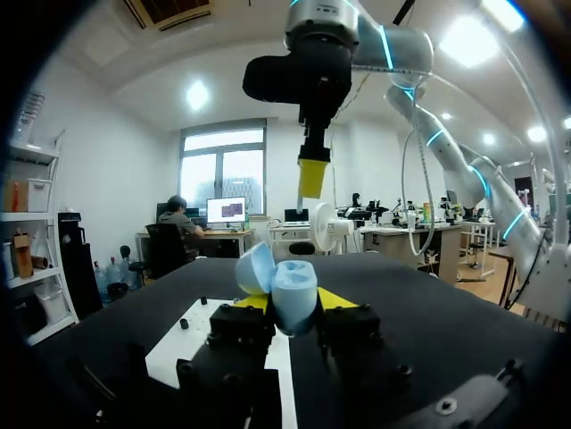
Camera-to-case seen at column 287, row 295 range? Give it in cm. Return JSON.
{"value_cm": 8.8}
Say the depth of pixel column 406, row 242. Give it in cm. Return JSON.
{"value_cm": 128.8}
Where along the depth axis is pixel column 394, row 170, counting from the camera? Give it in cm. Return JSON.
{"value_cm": 261.9}
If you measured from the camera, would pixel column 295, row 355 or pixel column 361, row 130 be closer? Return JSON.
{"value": "pixel column 295, row 355"}
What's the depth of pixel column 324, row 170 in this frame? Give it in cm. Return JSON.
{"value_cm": 16.4}
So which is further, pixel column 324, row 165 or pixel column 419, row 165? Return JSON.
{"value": "pixel column 419, row 165"}
